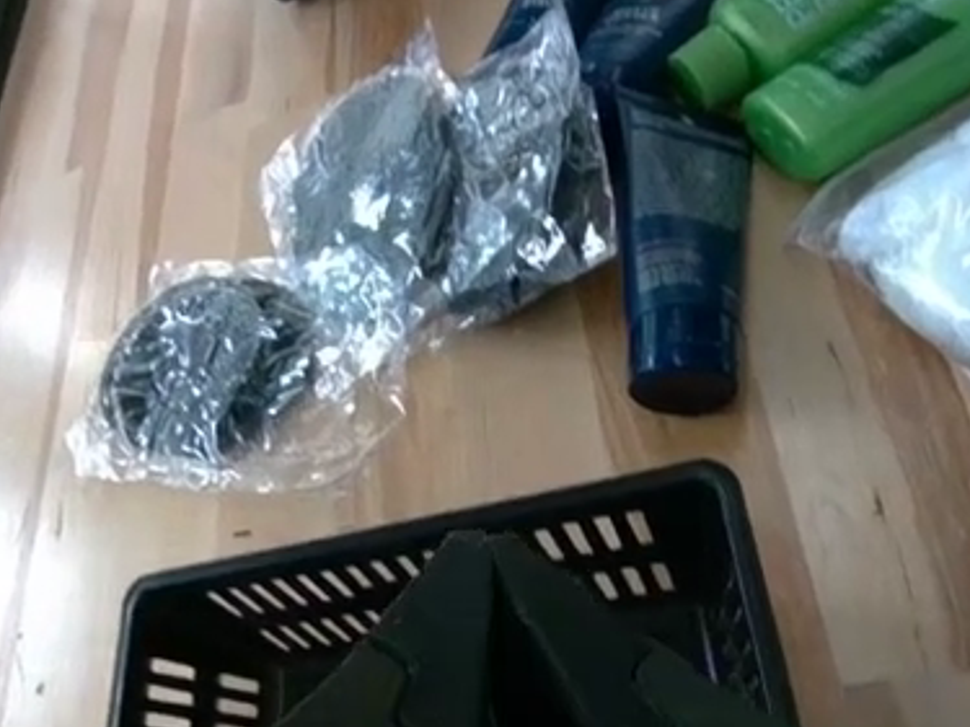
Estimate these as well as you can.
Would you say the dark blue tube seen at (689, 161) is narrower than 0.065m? Yep
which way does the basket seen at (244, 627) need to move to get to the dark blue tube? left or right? Right
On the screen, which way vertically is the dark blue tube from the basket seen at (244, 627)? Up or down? Up
